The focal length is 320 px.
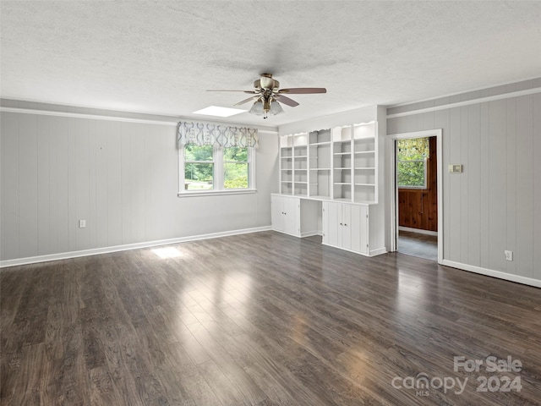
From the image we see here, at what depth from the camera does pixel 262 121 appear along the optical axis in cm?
709

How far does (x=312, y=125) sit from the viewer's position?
6750 mm

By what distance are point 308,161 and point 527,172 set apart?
3.79 meters

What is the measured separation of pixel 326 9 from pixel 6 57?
10.3 ft

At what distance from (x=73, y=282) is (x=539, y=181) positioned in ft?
19.7

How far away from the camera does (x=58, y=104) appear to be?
5191 millimetres

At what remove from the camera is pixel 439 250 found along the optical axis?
4.90 m

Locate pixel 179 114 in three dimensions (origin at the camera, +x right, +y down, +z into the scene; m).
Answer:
(-1.75, -1.70, 6.16)

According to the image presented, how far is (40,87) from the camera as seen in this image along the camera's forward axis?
4.24 metres

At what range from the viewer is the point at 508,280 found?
416cm

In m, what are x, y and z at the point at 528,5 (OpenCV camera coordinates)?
(1.81, -1.38, 2.24)

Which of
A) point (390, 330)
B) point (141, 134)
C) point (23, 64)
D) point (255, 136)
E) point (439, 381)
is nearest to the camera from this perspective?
point (439, 381)

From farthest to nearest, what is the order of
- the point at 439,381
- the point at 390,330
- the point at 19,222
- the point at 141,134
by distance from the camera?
the point at 141,134 > the point at 19,222 > the point at 390,330 > the point at 439,381

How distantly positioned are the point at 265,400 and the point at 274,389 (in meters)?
0.12

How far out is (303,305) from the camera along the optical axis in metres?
3.41

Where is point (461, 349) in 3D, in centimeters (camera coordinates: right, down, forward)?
(153, 117, 255)

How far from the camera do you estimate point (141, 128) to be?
6004 mm

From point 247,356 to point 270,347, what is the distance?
0.73ft

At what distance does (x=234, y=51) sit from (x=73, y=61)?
172 cm

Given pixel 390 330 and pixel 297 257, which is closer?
pixel 390 330

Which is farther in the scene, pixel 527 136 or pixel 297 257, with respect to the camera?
pixel 297 257

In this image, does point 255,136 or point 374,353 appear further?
point 255,136

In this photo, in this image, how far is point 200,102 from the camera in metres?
5.16
